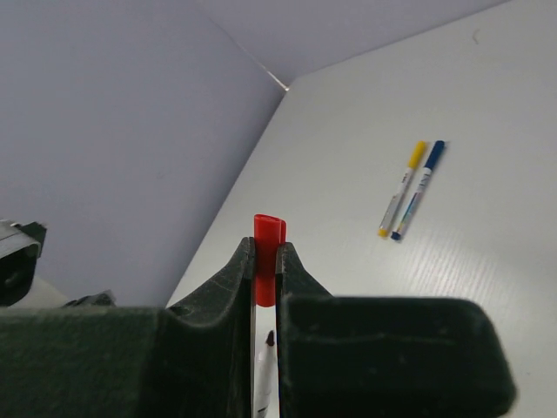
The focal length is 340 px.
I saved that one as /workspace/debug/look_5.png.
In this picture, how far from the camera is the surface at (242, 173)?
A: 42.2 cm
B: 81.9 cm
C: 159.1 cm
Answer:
B
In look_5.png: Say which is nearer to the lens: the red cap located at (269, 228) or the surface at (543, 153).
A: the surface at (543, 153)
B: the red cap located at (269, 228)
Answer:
B
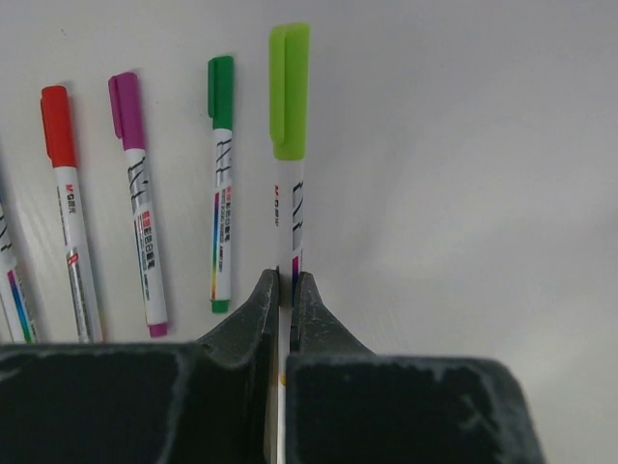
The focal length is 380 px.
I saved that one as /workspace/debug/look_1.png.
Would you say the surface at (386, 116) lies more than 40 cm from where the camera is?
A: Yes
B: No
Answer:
B
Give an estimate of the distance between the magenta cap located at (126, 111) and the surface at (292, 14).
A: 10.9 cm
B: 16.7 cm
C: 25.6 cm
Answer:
A
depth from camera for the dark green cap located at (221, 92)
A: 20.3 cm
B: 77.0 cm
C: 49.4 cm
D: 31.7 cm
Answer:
A
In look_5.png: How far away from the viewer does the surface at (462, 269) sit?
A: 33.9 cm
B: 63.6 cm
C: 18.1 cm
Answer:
A
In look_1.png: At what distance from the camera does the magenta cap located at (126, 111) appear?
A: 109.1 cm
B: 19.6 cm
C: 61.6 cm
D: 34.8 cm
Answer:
B
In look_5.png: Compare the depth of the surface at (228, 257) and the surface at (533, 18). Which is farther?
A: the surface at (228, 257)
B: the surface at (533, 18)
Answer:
A
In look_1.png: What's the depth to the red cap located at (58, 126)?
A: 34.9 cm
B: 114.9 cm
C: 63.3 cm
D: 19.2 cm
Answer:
D
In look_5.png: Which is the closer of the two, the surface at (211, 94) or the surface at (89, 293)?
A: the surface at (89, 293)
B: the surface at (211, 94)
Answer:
A
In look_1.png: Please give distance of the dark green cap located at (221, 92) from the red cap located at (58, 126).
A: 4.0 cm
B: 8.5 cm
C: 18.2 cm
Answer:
B
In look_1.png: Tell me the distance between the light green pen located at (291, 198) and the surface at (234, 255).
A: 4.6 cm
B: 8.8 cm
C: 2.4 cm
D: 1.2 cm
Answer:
B
